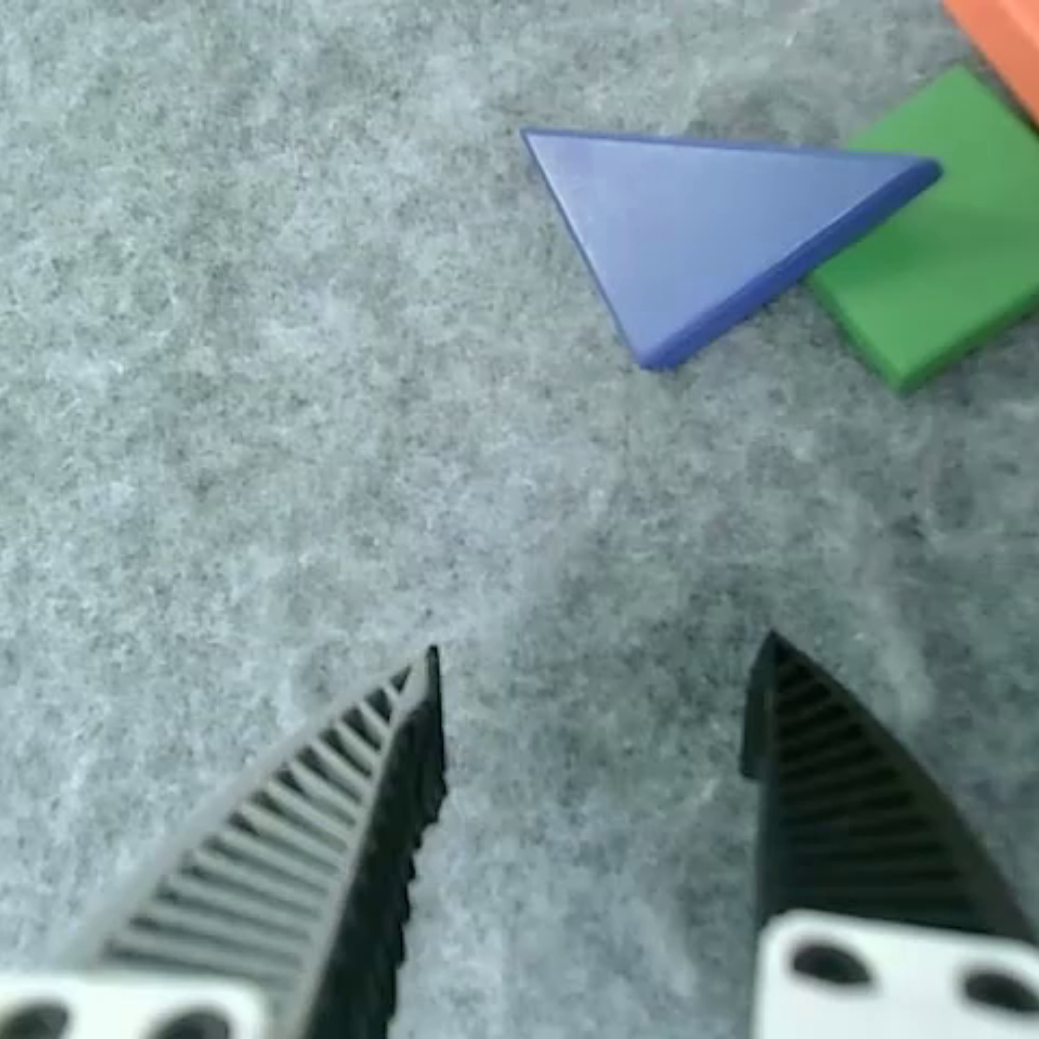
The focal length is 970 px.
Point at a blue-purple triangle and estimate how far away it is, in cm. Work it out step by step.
Location: (713, 206)
Edges: (719, 336), (732, 144)
Apparent span = sqrt((732 - 719)^2 + (336 - 144)^2) = 192 px
Real span ≈ 2.8 cm
Depth = focal length * real span / apparent span = 970 * 2.8 / 192 = 14.1 cm
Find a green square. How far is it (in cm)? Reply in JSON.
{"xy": [972, 247], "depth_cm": 13.7}
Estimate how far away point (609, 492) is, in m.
0.155
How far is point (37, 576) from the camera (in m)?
0.181
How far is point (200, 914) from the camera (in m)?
0.085
